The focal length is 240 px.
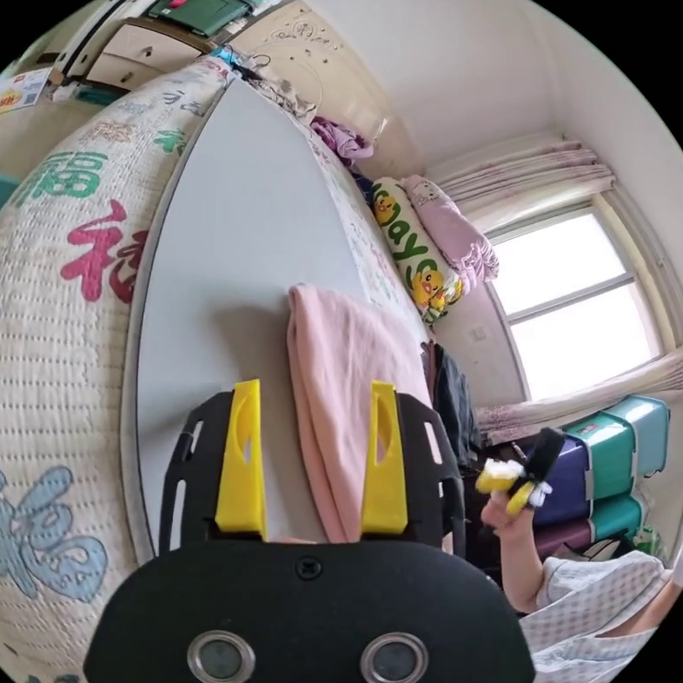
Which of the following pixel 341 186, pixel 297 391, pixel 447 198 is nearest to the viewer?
pixel 297 391

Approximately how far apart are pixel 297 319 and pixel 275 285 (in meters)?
0.062

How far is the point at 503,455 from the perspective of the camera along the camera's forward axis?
944 millimetres

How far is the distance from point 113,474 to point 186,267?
14.3 cm

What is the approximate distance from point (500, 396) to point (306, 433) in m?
1.430

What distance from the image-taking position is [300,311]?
0.198 m

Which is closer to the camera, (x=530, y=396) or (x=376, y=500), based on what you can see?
(x=376, y=500)

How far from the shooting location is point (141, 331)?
11.0cm

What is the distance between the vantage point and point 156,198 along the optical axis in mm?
155

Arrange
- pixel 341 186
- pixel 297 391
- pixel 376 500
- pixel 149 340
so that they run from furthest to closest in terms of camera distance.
pixel 341 186 > pixel 297 391 > pixel 149 340 > pixel 376 500

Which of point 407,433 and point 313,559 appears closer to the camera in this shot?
point 313,559

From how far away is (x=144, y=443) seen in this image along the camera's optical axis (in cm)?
8.8

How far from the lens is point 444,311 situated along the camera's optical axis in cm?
145.8

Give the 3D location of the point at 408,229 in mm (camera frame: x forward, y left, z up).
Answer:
(1136, -338, 554)

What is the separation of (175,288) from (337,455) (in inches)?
6.45

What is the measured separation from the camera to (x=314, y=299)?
0.706 feet

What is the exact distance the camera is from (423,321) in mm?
1319

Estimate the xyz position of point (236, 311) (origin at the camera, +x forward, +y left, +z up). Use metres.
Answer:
(0.180, 0.081, 0.025)

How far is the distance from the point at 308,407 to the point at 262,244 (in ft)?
0.589

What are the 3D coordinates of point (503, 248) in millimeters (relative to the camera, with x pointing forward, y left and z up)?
(1543, -1200, 716)

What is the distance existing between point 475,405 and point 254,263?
1425 mm

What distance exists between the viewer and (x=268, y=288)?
224mm
